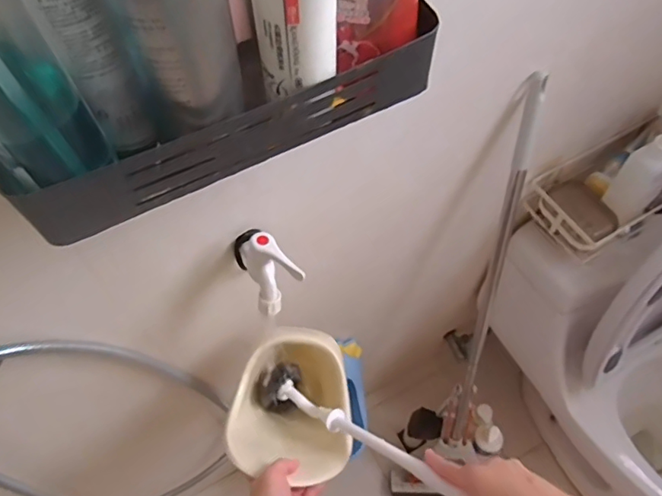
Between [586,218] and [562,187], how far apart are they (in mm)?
65

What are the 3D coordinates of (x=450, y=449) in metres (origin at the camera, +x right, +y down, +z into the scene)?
(0.259, 0.438, 1.147)

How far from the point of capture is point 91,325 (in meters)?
0.599

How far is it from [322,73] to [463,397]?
890 millimetres

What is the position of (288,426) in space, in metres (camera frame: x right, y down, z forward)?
(-0.059, 0.245, 0.723)

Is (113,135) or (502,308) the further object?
(502,308)

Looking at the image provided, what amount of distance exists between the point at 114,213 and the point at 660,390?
3.916ft

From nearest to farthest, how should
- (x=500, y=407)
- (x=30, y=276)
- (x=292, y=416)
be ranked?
1. (x=30, y=276)
2. (x=292, y=416)
3. (x=500, y=407)

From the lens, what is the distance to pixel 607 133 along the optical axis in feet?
3.024

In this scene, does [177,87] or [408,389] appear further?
[408,389]

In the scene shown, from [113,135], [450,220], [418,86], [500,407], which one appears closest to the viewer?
[113,135]

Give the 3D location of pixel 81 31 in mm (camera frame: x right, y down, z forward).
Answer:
(-136, -119, 289)

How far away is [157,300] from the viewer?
628mm

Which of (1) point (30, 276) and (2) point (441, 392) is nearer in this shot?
(1) point (30, 276)

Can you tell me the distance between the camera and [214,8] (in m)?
0.279

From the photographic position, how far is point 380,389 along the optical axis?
143.2cm

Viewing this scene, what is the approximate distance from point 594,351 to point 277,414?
2.024ft

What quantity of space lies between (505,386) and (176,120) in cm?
124.8

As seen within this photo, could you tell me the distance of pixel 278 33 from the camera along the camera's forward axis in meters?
0.298

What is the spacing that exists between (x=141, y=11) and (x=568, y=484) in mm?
1372

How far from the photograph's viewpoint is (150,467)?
38.62 inches

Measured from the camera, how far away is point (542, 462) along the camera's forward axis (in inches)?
50.78

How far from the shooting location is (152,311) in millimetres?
638
